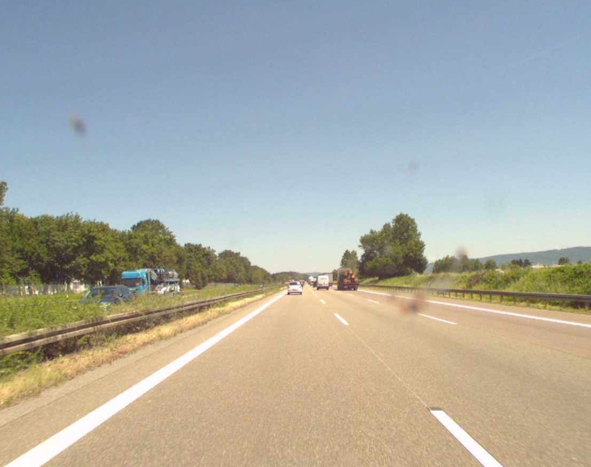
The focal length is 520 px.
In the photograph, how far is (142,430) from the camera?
17.2 feet

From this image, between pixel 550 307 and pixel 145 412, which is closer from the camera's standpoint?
pixel 145 412

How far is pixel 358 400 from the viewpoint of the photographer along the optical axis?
6431 mm

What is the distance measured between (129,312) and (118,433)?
987 cm

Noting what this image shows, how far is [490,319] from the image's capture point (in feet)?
64.0

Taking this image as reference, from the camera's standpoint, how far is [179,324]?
17489mm

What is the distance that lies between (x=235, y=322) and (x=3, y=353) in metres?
11.7

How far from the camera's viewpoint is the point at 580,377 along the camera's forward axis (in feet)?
25.6

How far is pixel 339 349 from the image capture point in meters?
11.3

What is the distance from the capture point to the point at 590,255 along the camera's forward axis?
1221 inches

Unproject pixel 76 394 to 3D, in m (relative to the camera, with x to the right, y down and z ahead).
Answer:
(-3.06, 2.22, 6.98)

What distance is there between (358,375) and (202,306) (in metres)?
18.2

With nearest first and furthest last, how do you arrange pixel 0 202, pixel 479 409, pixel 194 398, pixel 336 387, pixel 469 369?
pixel 479 409 → pixel 194 398 → pixel 336 387 → pixel 469 369 → pixel 0 202

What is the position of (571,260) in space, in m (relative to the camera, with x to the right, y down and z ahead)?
(17.81, 1.82, 33.80)

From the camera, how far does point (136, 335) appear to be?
13804 mm

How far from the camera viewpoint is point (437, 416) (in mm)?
5540

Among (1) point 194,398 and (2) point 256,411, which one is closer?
(2) point 256,411

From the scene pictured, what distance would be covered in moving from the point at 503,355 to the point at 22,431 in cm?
851

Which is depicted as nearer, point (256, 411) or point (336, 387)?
point (256, 411)

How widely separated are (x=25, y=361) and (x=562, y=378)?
328 inches

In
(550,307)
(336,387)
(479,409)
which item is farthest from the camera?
(550,307)

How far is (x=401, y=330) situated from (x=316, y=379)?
322 inches

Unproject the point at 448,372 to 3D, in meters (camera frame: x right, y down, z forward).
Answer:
(2.47, 2.26, 8.30)
